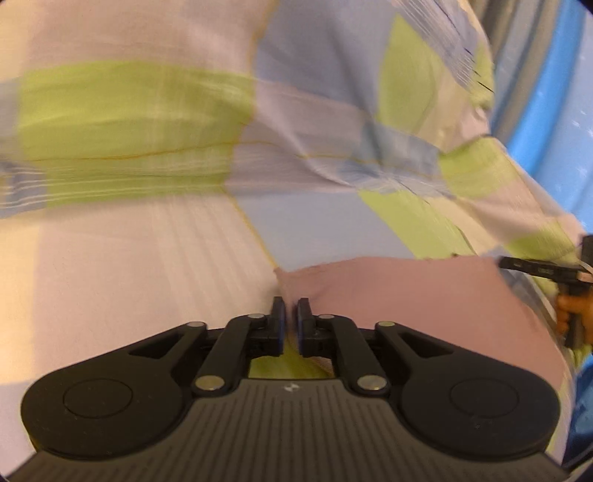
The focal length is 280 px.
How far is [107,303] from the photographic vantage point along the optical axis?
126 mm

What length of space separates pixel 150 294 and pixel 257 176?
0.158 m

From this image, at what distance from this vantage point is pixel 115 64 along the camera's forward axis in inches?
4.75

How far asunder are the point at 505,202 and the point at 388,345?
572mm

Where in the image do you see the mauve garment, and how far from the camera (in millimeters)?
(407,296), 206 millimeters

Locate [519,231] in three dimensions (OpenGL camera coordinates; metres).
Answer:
(0.469, 0.012, -0.422)

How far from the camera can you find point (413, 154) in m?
0.445

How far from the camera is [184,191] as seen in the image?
220mm

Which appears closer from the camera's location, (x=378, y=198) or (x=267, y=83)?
(x=267, y=83)

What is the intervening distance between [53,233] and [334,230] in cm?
23.7

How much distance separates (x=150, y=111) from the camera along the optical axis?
0.157 metres

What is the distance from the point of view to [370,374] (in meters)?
0.061

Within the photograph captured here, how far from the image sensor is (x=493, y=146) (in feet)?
1.599

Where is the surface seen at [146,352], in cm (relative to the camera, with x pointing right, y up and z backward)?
(-4.4, -3.5, -7.1)

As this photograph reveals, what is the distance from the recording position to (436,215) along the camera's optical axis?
0.398 meters

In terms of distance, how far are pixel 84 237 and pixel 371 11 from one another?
31.2 centimetres

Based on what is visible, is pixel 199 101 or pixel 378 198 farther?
pixel 378 198

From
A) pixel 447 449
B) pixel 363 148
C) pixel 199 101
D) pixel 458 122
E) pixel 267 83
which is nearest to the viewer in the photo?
pixel 447 449

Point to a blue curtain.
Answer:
(556, 92)
